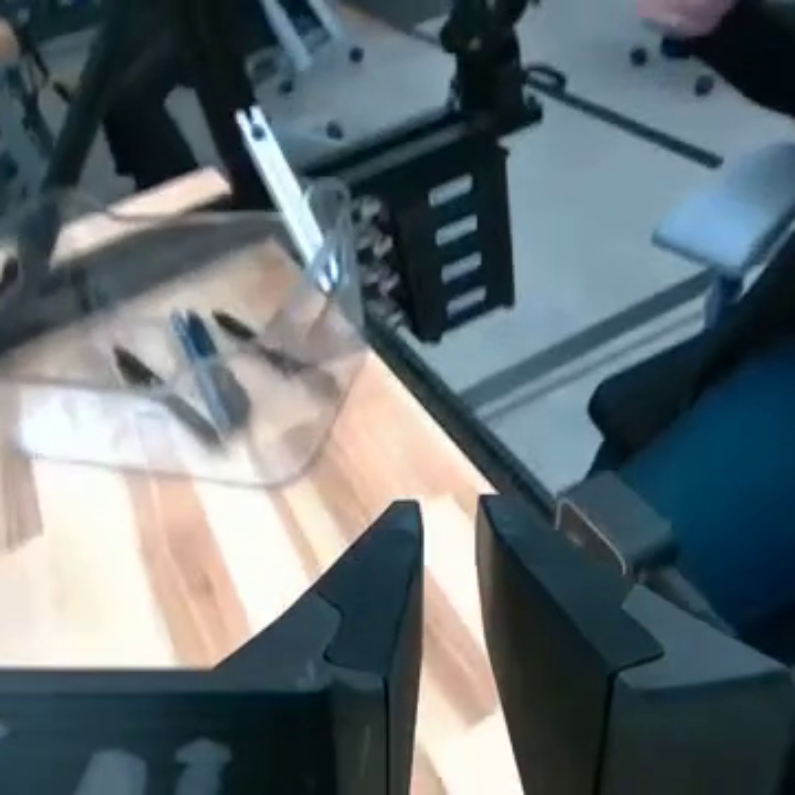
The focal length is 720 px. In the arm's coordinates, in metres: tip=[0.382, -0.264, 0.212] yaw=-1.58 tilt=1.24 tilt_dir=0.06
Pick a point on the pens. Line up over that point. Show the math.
Pens: pixel (195, 363)
Where the gripper would land: below the picture
Error right in the picture ≈ -0.170 m
Error up in the picture ≈ 0.319 m
Picture right, in the arm's axes = (cos(yaw), sin(yaw)) = (cos(-1.58), sin(-1.58)) = (-0.009, -1.000)
Picture up, in the arm's axes = (-sin(yaw), cos(yaw)) = (1.000, -0.009)
Move = error right × picture right + error up × picture up = -0.170 × (-0.009, -1.000) + 0.319 × (1.000, -0.009) = (0.321, 0.167) m
Target = tip + move = (0.382, -0.264) + (0.321, 0.167) = (0.703, -0.097) m
Length of the move = √(0.321² + 0.167²) = 0.362 m
Already lined up (within 0.02 m)? 0.362 ≥ 0.02, so no
